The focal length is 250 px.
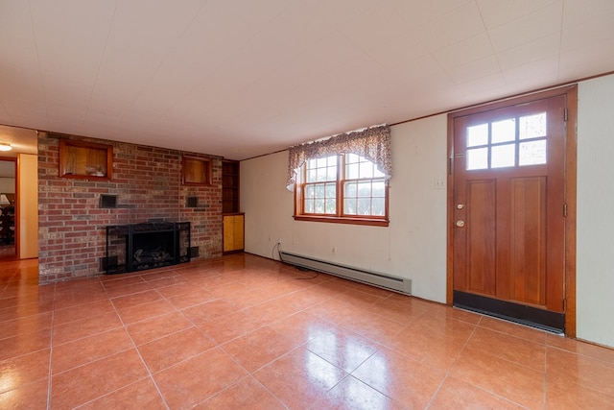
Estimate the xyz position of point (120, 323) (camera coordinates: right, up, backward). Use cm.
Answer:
(-190, -120, -259)

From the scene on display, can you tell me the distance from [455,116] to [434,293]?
2.16 m

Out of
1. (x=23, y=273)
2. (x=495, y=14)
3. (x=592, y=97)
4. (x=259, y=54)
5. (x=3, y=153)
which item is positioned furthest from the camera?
(x=3, y=153)

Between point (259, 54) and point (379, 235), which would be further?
point (379, 235)

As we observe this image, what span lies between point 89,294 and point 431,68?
188 inches

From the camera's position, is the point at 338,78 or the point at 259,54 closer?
the point at 259,54

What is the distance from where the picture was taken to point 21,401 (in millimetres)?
1556

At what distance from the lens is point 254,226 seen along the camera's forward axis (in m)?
6.12

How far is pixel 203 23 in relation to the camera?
1.58m

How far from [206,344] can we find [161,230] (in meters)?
3.38

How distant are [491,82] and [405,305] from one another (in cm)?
252

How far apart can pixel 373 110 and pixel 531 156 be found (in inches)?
65.9

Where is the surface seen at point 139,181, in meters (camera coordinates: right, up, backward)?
(-3.18, 0.44, -4.84)

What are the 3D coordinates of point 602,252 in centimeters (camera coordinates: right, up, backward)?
(257, -41, -222)

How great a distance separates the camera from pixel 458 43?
70.0 inches

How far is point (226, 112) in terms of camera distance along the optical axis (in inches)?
124

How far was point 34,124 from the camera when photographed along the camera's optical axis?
363 centimetres

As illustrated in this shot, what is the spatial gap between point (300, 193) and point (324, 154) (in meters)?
1.08

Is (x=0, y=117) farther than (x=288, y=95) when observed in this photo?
Yes

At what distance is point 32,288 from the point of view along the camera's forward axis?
367 cm

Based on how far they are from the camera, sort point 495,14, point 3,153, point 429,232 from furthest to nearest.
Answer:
point 3,153, point 429,232, point 495,14

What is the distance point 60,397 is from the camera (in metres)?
1.60

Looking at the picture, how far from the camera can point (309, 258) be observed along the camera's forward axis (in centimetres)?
469
